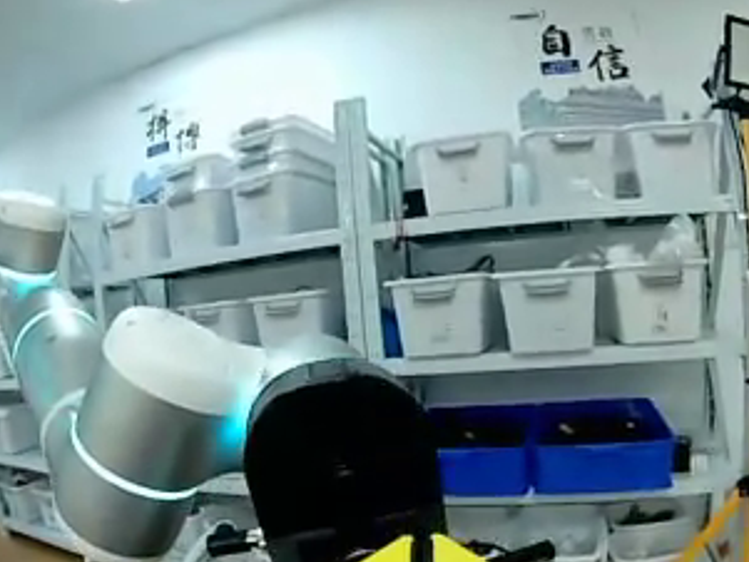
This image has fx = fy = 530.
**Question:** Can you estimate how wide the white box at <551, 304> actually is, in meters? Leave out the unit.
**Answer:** 0.247

